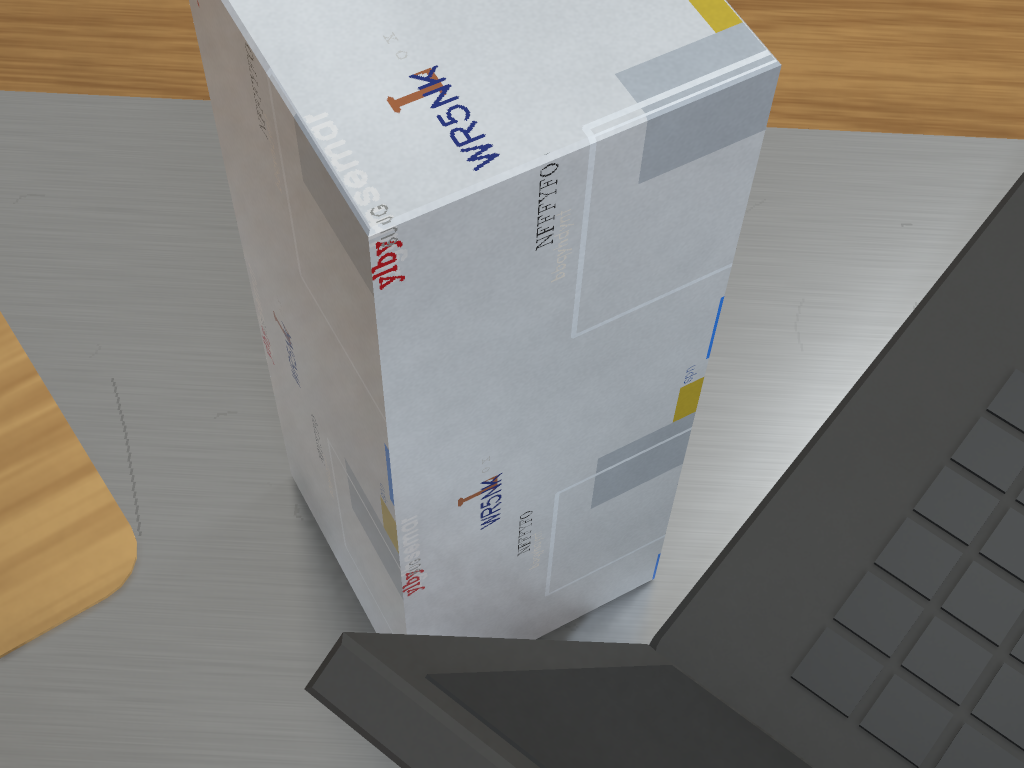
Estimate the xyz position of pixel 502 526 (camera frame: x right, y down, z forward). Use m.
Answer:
(-0.002, 0.029, 0.309)

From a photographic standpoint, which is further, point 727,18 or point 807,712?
point 807,712

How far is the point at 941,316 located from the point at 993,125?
1.112 m

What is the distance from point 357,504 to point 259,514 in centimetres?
8.3

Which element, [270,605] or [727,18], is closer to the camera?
[727,18]

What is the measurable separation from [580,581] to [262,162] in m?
0.146

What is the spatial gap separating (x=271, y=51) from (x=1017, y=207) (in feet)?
0.913

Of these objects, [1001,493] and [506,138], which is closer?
[506,138]

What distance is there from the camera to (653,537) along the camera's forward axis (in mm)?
360

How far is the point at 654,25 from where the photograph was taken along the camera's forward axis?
229mm

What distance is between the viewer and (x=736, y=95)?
0.227 meters

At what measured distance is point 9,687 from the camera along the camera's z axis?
36.6cm

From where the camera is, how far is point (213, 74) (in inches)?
10.30

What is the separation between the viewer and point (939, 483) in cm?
38.7

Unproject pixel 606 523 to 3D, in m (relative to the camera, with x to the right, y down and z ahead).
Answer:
(0.021, 0.031, 0.338)

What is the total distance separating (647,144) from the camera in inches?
8.85

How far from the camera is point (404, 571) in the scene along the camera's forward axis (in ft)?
0.992
